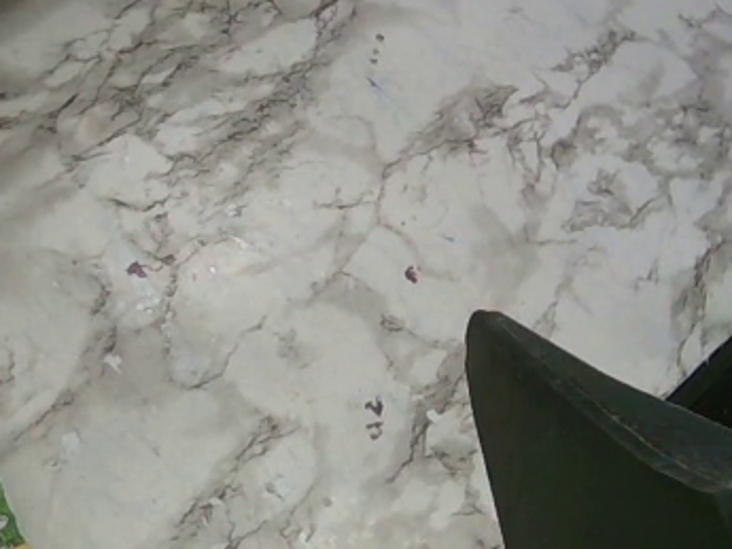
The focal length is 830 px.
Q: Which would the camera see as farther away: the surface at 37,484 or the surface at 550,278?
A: The surface at 550,278.
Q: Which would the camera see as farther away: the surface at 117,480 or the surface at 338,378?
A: The surface at 338,378.
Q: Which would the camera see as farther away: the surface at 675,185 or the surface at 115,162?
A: The surface at 675,185.
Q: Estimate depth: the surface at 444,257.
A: ~478 mm.
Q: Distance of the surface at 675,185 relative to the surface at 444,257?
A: ~211 mm.
